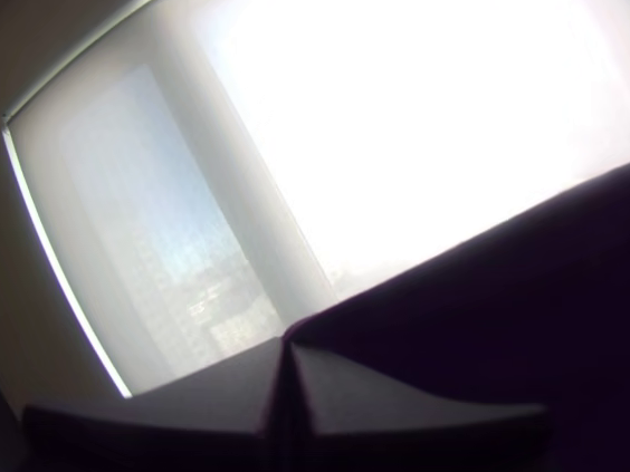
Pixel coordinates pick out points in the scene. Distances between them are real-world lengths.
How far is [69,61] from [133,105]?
0.272m

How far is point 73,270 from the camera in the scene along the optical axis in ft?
3.004

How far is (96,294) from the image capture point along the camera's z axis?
3.000 feet

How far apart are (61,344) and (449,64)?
1.294 m

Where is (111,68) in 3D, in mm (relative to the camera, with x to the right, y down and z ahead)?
(-528, -450, 847)

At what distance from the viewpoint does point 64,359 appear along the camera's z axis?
37.08 inches

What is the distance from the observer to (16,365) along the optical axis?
964 mm

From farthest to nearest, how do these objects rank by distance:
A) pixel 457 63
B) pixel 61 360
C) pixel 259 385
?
pixel 61 360 > pixel 457 63 > pixel 259 385

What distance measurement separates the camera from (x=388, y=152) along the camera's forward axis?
0.828m

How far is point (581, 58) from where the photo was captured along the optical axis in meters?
0.755

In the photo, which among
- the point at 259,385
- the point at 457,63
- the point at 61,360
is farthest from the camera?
the point at 61,360

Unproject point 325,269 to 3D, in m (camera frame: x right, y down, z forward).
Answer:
(0.024, 0.075, 0.861)

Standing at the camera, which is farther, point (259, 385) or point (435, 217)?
point (435, 217)

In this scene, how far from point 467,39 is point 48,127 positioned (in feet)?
3.724

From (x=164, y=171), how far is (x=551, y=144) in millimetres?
940

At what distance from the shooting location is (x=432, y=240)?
83.4 centimetres

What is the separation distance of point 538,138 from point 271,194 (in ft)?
2.145

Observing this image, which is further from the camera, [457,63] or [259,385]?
[457,63]

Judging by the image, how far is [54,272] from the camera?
2.985ft

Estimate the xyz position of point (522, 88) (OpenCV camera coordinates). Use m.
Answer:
(0.503, -0.354, 0.784)

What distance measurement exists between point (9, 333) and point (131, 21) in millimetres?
1051

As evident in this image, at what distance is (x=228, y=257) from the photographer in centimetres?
87.3
